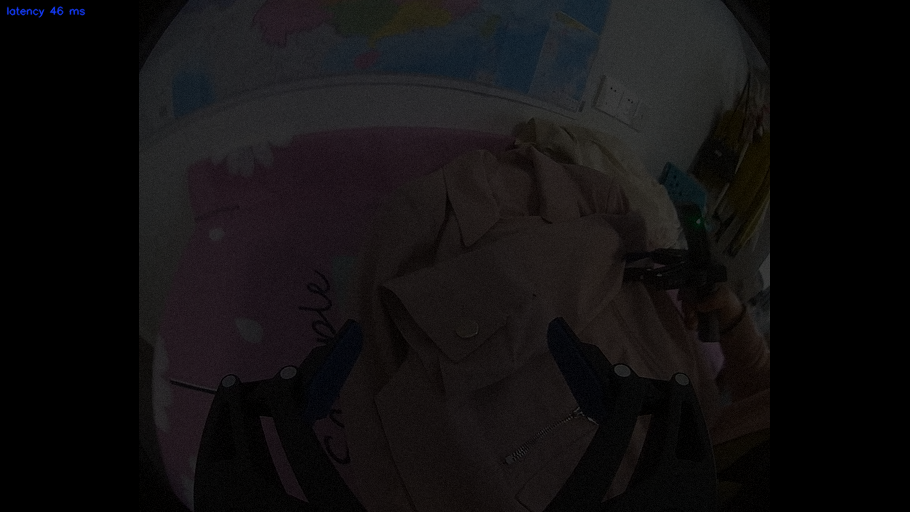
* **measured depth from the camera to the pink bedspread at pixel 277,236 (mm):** 229
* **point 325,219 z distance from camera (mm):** 265
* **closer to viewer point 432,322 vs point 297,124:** point 432,322
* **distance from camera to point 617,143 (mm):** 405
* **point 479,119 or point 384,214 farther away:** point 479,119
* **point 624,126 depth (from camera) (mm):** 455
